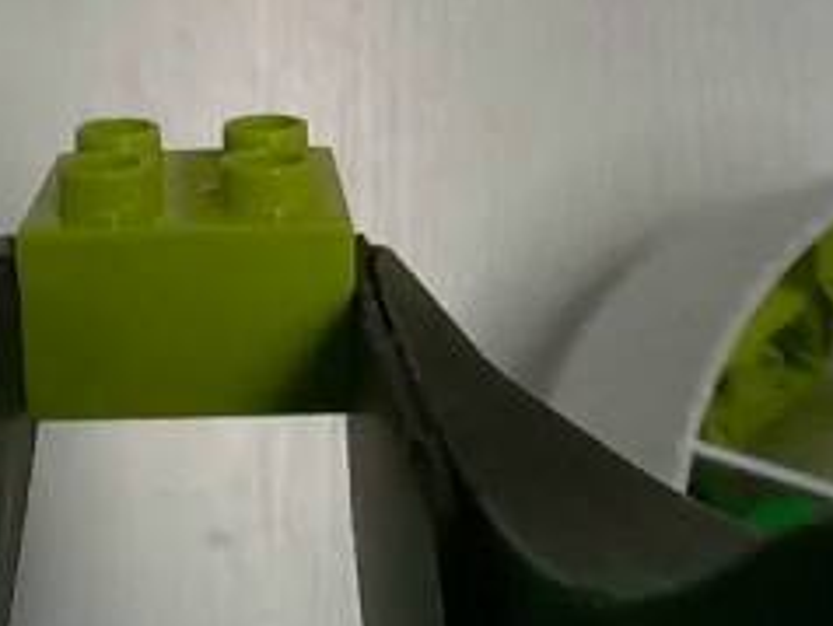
[request] Is the yellow-green lego seen at (x=187, y=278) narrow enough for fingers limited to a 1cm opening? Write 1 for yes and 0 for no.
[reply] 0
[request] Say right or left: which way should the yellow-green lego seen at (x=187, y=278) move to be centred horizontally in this photo?
[reply] Right
